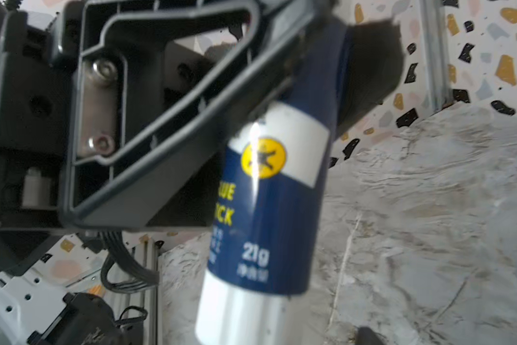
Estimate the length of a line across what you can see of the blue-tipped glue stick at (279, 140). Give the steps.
True span ≈ 2.0 cm
Edge pixels: (238, 133), (328, 149)
Apparent span = √((328 - 238)² + (149 - 133)²) = 91 px
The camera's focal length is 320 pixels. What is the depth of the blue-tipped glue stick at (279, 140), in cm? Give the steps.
Distance = focal length · true span / apparent span = 320 · 2.0 / 91 = 7.0 cm
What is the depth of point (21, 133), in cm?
9.4
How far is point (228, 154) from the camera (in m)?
0.076
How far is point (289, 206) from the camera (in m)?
0.068
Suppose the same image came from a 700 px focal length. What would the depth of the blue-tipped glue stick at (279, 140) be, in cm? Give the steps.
Distance = focal length · true span / apparent span = 700 · 2.0 / 91 = 15.4 cm
